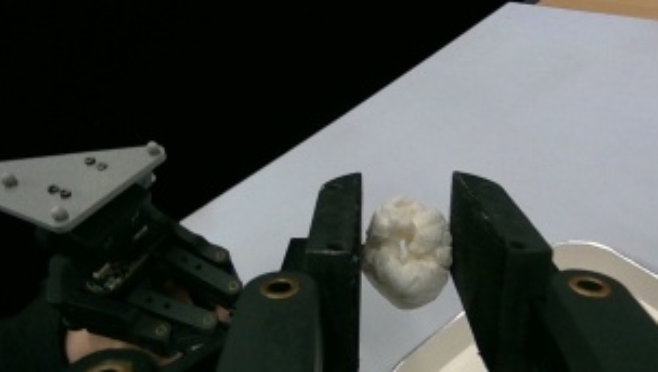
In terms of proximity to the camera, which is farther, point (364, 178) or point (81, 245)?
point (364, 178)

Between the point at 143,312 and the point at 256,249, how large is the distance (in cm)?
20.3

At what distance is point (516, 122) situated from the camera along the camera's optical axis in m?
0.381

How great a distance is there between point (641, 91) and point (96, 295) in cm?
37.8

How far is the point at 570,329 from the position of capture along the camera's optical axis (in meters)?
0.059

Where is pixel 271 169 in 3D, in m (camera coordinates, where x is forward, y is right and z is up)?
(0.532, -0.062, 0.018)

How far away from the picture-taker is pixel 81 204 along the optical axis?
19.8cm

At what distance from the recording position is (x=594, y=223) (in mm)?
270

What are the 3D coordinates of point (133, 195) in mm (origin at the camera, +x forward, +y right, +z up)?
(226, -90, -4)

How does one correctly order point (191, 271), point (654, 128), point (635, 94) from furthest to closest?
point (635, 94)
point (654, 128)
point (191, 271)

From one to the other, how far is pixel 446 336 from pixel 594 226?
0.112 metres

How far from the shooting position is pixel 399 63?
117.7 centimetres

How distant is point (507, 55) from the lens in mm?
472

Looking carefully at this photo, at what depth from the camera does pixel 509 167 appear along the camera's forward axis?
1.131 feet

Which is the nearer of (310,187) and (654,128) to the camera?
(654,128)

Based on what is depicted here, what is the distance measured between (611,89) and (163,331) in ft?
1.162

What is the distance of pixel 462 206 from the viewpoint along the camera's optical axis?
9.2 centimetres

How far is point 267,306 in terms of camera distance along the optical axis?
0.067 metres

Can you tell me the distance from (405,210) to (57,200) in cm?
16.4

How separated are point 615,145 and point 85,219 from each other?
31.9cm

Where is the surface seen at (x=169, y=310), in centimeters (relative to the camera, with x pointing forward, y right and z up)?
(23.1, -7.5, -5.9)

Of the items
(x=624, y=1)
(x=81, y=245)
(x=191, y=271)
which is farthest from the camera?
(x=624, y=1)
